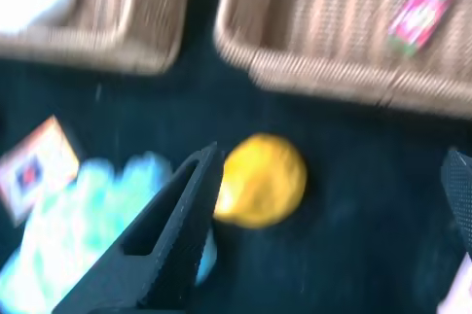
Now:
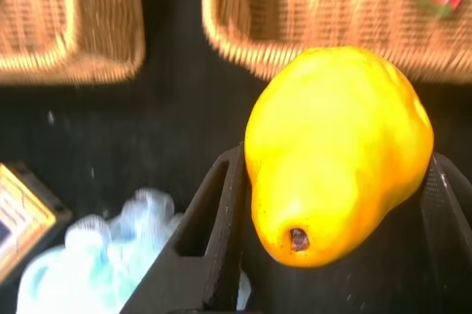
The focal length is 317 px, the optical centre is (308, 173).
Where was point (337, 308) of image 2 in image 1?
[290, 294]
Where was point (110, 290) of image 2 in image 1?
[99, 215]
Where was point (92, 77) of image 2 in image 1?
[135, 66]
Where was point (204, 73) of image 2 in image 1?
[220, 73]
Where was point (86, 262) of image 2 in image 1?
[88, 192]
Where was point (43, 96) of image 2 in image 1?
[97, 74]
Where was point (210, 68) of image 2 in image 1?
[225, 70]
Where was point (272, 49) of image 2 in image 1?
[261, 51]
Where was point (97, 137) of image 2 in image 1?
[128, 111]
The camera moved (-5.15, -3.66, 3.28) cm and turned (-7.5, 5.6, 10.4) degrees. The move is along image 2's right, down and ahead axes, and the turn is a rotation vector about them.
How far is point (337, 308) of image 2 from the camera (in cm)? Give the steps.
In image 1: (290, 294)
Lens distortion: small
Without the rotation = (290, 294) rotated by (7.5, -5.6, -10.4) degrees = (278, 253)
Disparity in x = 278 - 337 = -59 px
Pixels from centre = 278 - 308 = -30 px
Depth = (focal length * move right - pixels from centre * move ahead) / disparity = (317 * (-5.15) - (-30) * 3.28) / (-59) = (-1632.55 - (-98.4)) / (-59) = -1534.15 / (-59) = 26.0 cm
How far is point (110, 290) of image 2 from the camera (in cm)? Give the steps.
In image 1: (99, 215)
Lens distortion: small
Without the rotation = (99, 215) rotated by (7.5, -5.6, -10.4) degrees = (64, 217)
Disparity in y = 217 - 290 = -73 px
Pixels from centre = 217 - 173 = 44 px
Depth = (focal length * move down - pixels from centre * move ahead) / disparity = (317 * (-3.66) - 44 * 3.28) / (-73) = (-1160.22 - 144.32) / (-73) = -1304.54 / (-73) = 17.9 cm
